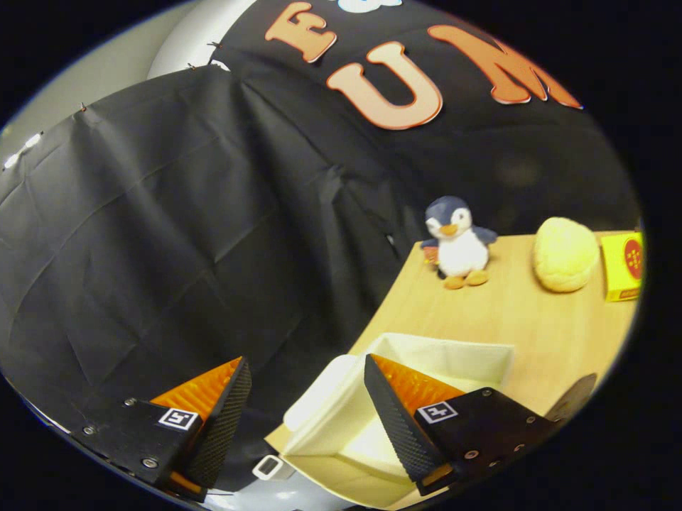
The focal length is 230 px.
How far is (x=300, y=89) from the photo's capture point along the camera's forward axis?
0.663 meters

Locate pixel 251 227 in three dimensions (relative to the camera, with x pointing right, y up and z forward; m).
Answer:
(-0.293, 0.109, 0.724)

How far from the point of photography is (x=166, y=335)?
0.489 m

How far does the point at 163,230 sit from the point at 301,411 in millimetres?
680

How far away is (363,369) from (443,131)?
2.288 feet

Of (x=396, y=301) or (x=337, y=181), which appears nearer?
(x=396, y=301)

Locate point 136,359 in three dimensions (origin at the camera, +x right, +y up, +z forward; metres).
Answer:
(-0.566, -0.340, 0.403)

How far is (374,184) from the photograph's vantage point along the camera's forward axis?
2.891ft

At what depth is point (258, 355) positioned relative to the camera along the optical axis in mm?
682

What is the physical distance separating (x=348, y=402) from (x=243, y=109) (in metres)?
1.117

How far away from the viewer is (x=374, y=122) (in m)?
0.656

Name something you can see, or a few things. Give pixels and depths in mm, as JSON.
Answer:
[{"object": "boxy cream storage box", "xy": [447, 358], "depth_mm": 278}]

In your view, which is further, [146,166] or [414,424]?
[146,166]

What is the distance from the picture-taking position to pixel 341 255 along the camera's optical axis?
0.936 m

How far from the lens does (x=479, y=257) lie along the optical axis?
0.483 metres

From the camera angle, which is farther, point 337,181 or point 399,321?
point 337,181

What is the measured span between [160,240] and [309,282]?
552 millimetres

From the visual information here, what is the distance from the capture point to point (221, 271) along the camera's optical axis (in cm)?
64.1
